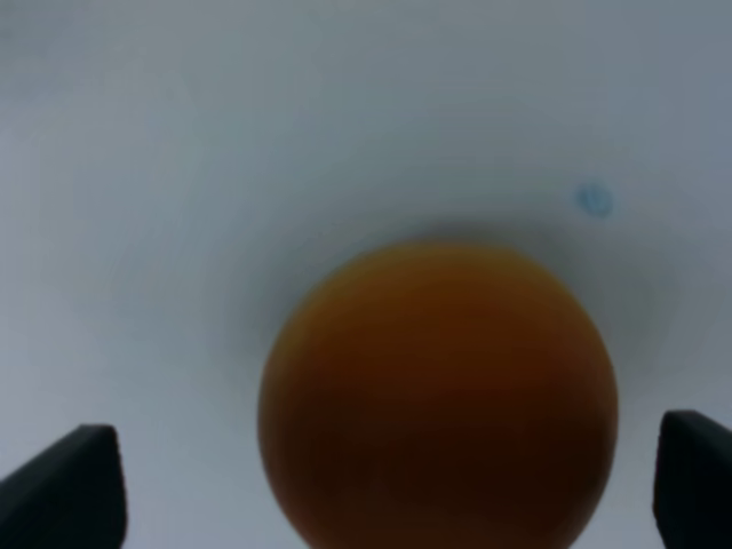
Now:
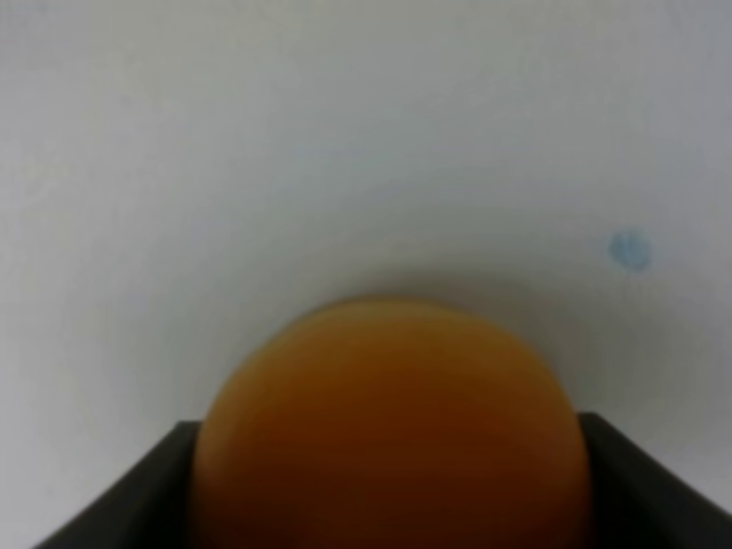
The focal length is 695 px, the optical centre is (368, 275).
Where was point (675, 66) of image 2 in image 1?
[623, 43]
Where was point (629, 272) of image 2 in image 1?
[593, 223]
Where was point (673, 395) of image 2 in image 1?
[637, 329]
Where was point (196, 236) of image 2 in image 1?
[221, 205]
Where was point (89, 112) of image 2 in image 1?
[129, 104]
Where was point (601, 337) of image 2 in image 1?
[571, 281]
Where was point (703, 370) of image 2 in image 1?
[663, 306]
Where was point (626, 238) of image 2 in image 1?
[588, 193]
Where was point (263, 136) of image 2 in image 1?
[274, 118]
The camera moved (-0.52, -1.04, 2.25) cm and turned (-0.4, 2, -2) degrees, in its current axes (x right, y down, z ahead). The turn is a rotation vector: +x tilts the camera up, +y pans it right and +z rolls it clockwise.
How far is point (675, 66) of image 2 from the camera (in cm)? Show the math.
Same point in image 1: (623, 43)
Lens distortion: small
Corrected for the turn = (623, 43) rotated by (0.4, -2, 2) degrees = (604, 49)
Shift in x = 604 - 675 = -71 px
Pixels from centre = 604 - 368 = 236 px
Depth = (focal length · move right - pixels from centre · move ahead) / shift = (695 · (-0.52) - 236 · 2.25) / (-71) = (-361.4 - 531) / (-71) = -892.4 / (-71) = 12.6 cm
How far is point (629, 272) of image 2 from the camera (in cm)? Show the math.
Same point in image 1: (593, 223)
Lens distortion: small
Corrected for the turn = (593, 223) rotated by (0.4, -2, 2) degrees = (568, 226)
Shift in x = 568 - 629 = -61 px
Pixels from centre = 568 - 368 = 200 px
Depth = (focal length · move right - pixels from centre · move ahead) / shift = (695 · (-0.52) - 200 · 2.25) / (-61) = (-361.4 - 450) / (-61) = -811.4 / (-61) = 13.3 cm
